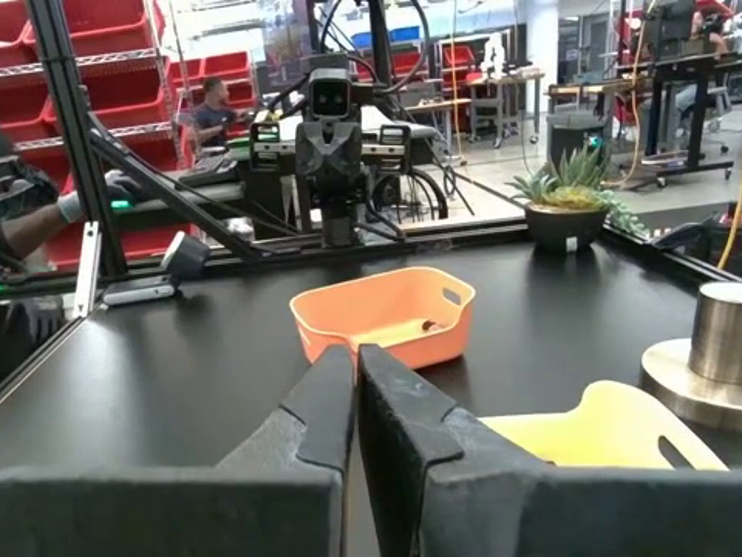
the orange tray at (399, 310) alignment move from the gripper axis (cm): right: 9, then down: 16
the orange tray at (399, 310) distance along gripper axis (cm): 39
